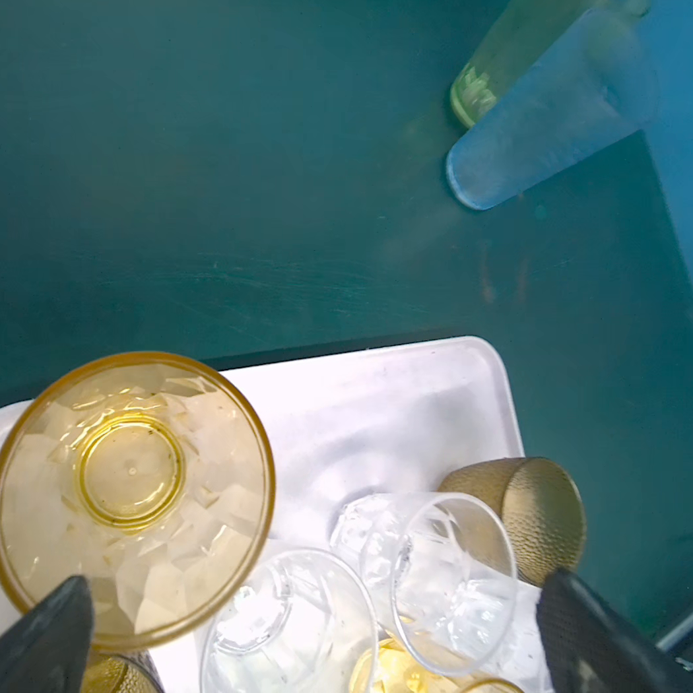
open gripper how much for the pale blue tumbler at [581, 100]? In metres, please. About 0.073 m
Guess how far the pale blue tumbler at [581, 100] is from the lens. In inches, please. About 11.6 in
